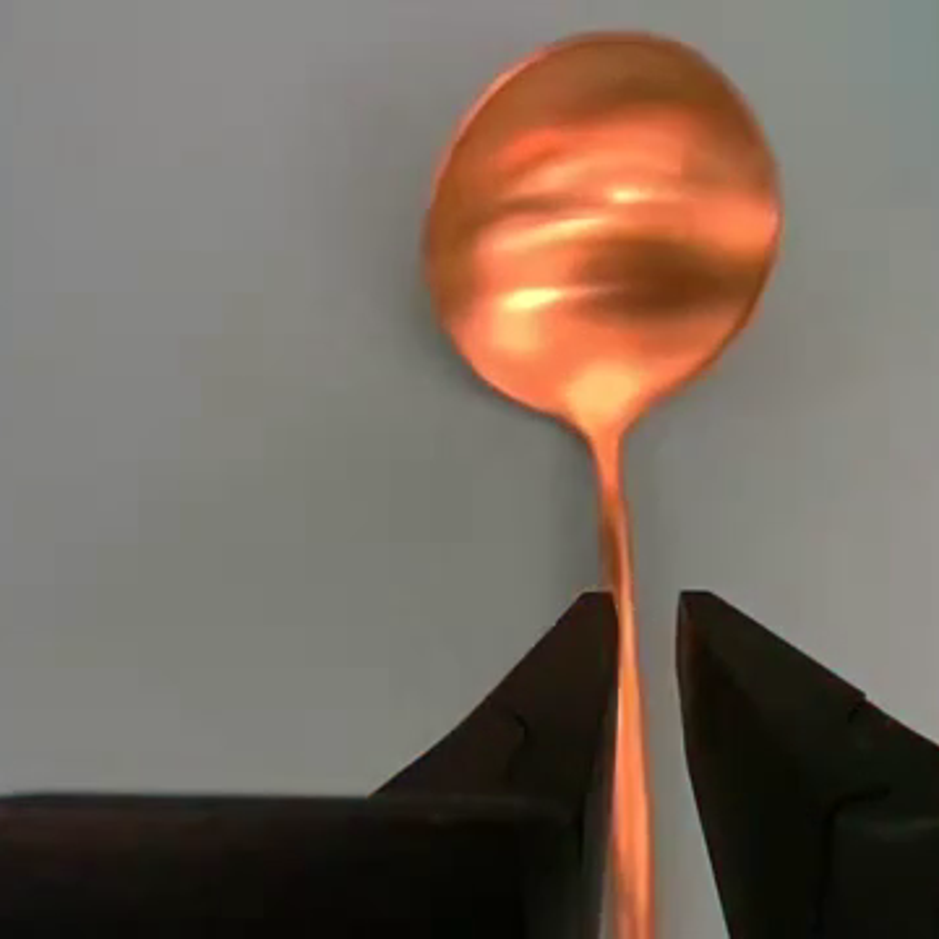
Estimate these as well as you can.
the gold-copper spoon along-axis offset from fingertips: 3cm.
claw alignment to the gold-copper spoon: Left by 0cm / up by 5cm.
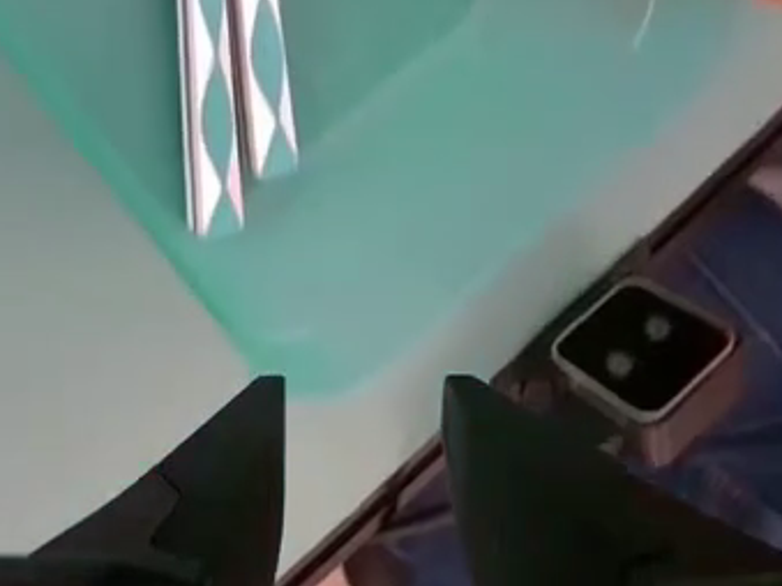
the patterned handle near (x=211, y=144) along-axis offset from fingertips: 8cm.
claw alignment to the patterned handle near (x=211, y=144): Left by 3cm / up by 2cm.
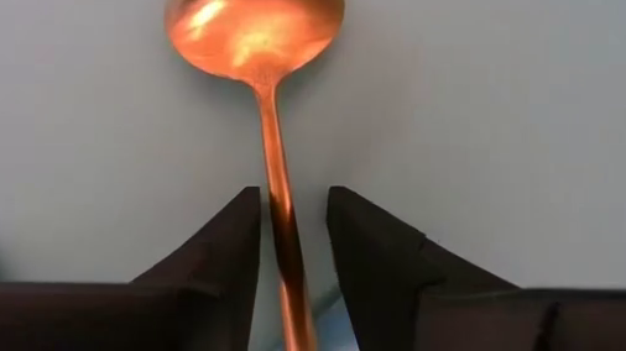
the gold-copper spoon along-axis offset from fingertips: 1cm.
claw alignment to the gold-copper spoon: Left by 1cm / up by 5cm.
